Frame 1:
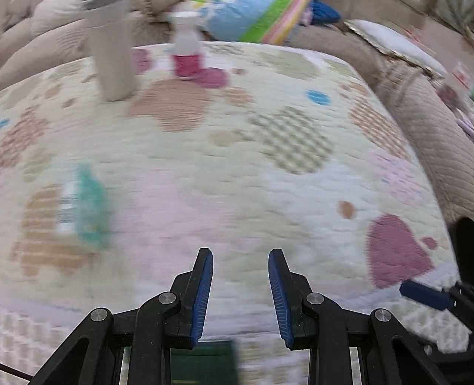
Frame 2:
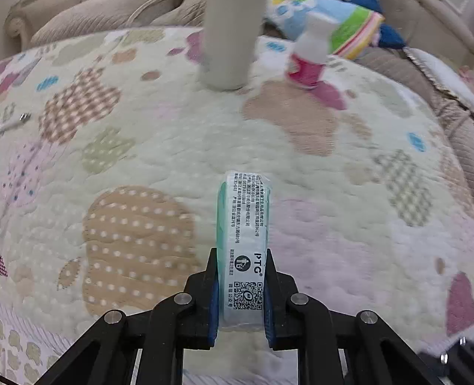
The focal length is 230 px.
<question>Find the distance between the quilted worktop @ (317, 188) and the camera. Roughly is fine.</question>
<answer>204mm</answer>
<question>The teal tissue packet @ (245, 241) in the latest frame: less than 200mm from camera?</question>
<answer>Yes</answer>
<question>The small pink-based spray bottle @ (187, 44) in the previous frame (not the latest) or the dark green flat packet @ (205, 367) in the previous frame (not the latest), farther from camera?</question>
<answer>The small pink-based spray bottle</answer>
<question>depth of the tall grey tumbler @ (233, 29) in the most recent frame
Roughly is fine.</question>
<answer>187mm</answer>
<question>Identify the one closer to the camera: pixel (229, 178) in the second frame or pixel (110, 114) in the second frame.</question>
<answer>Pixel (229, 178) in the second frame</answer>
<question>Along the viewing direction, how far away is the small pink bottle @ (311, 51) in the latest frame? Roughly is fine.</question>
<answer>236mm</answer>
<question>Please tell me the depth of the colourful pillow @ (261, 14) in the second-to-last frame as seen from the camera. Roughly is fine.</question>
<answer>716mm</answer>
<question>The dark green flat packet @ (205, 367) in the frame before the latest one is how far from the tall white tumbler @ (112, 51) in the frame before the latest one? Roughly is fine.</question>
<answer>352mm</answer>
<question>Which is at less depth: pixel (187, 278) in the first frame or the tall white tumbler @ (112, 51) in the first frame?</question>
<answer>Pixel (187, 278) in the first frame</answer>
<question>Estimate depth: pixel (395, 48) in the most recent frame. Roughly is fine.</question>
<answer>820mm</answer>
